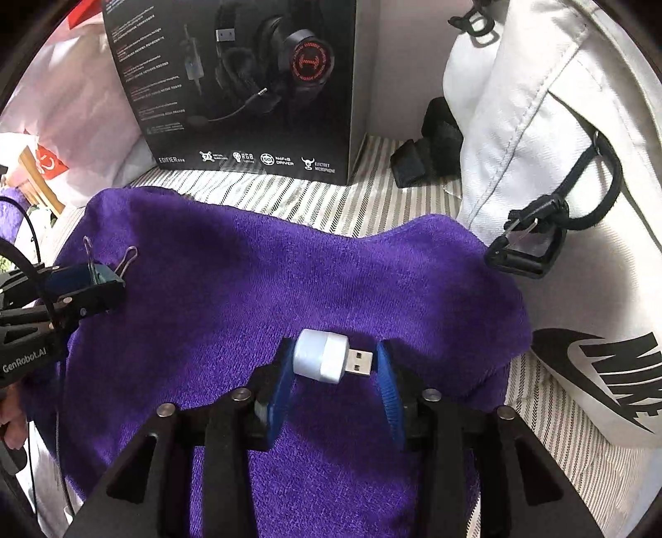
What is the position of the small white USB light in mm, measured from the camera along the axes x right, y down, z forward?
(-6, 31, 104)
